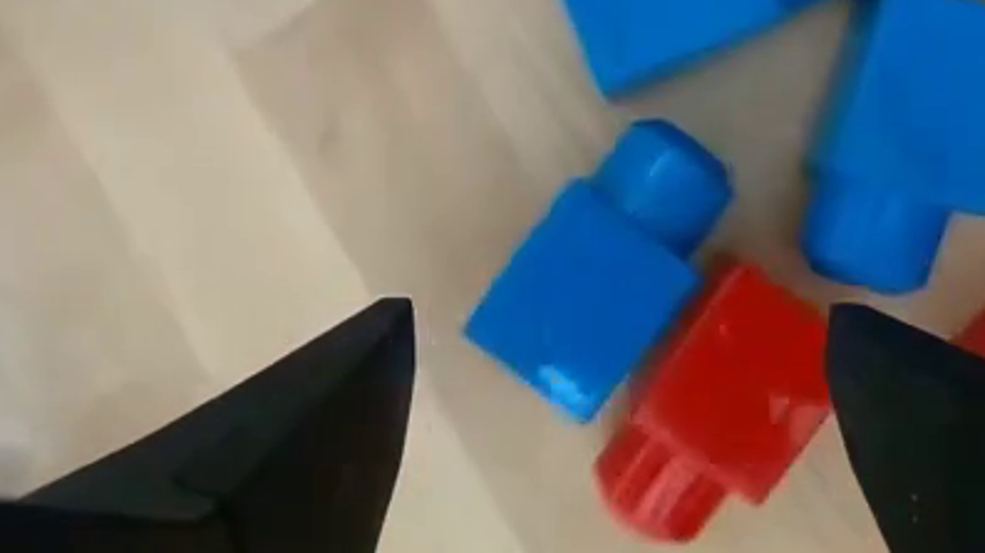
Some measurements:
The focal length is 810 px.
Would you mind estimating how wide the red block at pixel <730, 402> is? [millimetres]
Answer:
roughly 34 millimetres
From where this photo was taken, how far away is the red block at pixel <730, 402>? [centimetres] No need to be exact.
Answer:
roughly 16 centimetres
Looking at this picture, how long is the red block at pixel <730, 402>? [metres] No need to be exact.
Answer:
roughly 0.06 metres
